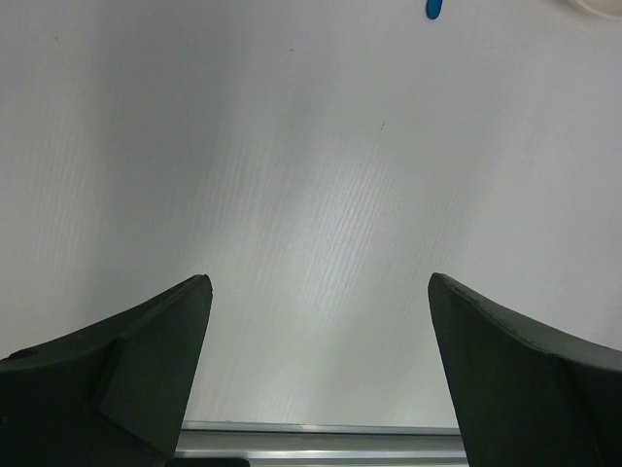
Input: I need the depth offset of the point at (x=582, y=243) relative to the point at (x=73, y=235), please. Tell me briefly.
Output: Around 5.0 inches, I think.
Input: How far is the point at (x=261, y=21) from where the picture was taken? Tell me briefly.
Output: It's 9.5 inches away.
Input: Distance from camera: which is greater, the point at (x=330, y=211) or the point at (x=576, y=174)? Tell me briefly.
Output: The point at (x=576, y=174) is deeper.
